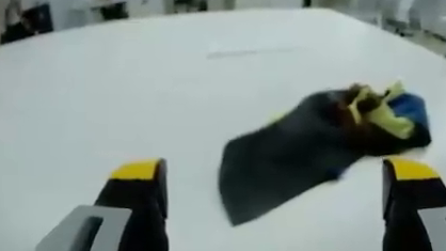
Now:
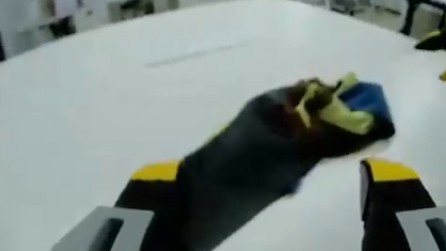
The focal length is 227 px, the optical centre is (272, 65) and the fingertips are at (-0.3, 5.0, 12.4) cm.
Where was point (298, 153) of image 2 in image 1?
[346, 147]
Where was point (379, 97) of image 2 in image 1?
[421, 108]
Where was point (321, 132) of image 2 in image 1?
[369, 132]
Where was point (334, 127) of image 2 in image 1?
[380, 129]
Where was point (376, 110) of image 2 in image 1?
[417, 119]
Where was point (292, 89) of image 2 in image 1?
[347, 91]
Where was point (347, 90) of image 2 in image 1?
[393, 98]
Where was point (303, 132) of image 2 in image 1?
[353, 129]
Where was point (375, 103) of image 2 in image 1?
[416, 112]
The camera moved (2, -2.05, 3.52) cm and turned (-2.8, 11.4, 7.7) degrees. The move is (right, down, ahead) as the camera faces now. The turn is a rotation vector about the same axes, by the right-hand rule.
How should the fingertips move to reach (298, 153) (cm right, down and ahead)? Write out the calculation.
Same point in image 1: (346, 147)
Lens distortion: noticeable, but triangulation still works here
With the camera's turn undone = (346, 147) rotated by (2.8, -11.4, -7.7) degrees = (307, 124)
Shift in y = 124 - 153 = -29 px
Pixels from centre = 124 - 65 = 59 px
Depth = (focal length · move down - pixels from centre · move ahead) / shift = (227 · (-2.05) - 59 · 3.52) / (-29) = (-465.35 - 207.68) / (-29) = -673.03 / (-29) = 23.2 cm
Right of the camera ≈ 2.8 cm
Down from the camera ≈ 9.6 cm
Offset = (right, down, depth) - fingertips = (2.8, 9.6, 23.2) - (-0.3, 5.0, 12.4) = (3.1, 4.6, 10.8) cm
Between the fingers? no
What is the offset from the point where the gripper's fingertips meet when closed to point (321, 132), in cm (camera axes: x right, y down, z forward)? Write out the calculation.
Same point in image 1: (369, 132)
Lens distortion: noticeable, but triangulation still works here
With the camera's turn undone = (369, 132) rotated by (2.8, -11.4, -7.7) degrees = (325, 107)
Shift in y = 107 - 132 = -25 px
Pixels from centre = 107 - 65 = 42 px
Depth = (focal length · move down - pixels from centre · move ahead) / shift = (227 · (-2.05) - 42 · 3.52) / (-25) = (-465.35 - 147.84) / (-25) = -613.19 / (-25) = 24.5 cm
Right of the camera ≈ 5.6 cm
Down from the camera ≈ 7.6 cm
Offset = (right, down, depth) - fingertips = (5.6, 7.6, 24.5) - (-0.3, 5.0, 12.4) = (5.9, 2.6, 12.1) cm
Between the fingers? no
